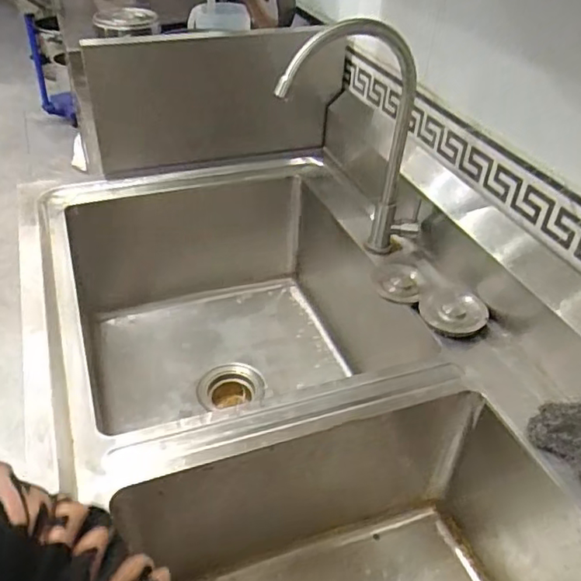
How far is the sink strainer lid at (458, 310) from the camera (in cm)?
74.4
